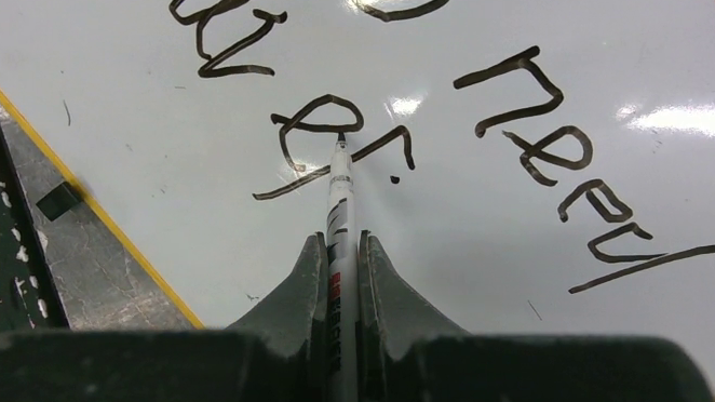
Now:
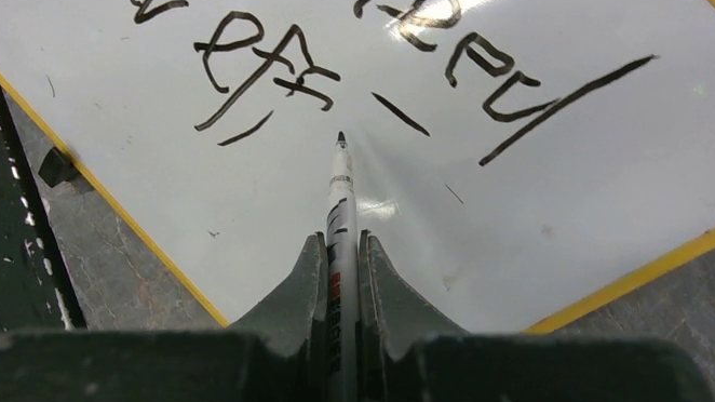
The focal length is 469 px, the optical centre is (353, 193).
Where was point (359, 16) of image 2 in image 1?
[478, 135]
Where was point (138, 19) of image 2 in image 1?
[204, 73]
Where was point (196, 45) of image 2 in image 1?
[273, 117]
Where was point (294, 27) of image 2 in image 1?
[400, 128]
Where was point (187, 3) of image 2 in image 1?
[272, 72]
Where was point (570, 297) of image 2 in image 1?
out of view
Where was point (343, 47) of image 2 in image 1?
[453, 160]
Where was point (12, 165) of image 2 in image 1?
[2, 191]
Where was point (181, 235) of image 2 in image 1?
[213, 294]
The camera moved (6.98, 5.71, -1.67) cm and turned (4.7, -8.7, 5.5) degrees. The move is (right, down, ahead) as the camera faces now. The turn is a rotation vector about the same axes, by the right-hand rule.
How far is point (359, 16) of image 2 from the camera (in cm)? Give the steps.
In image 1: (478, 135)
Lens distortion: small
Corrected for the turn = (478, 135) rotated by (-4.7, 8.7, -5.5) degrees = (552, 156)
Parallax in x = 552 − 359 = 193 px
Pixels from centre = 552 − 353 = 199 px
Depth = (focal length × move right − pixels from centre × move ahead) ÷ parallax = (469 × 6.98 − 199 × (-1.67)) ÷ 193 = (3273.62 − (-332.33)) ÷ 193 = 3605.95 ÷ 193 = 18.7 cm
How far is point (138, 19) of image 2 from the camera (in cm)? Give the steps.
In image 1: (204, 73)
Lens distortion: small
Corrected for the turn = (204, 73) rotated by (-4.7, 8.7, -5.5) degrees = (273, 127)
Parallax in x = 273 − 138 = 135 px
Pixels from centre = 273 − 353 = -80 px
Depth = (focal length × move right − pixels from centre × move ahead) ÷ parallax = (469 × 6.98 − (-80) × (-1.67)) ÷ 135 = (3273.62 − 133.6) ÷ 135 = 3140.02 ÷ 135 = 23.3 cm
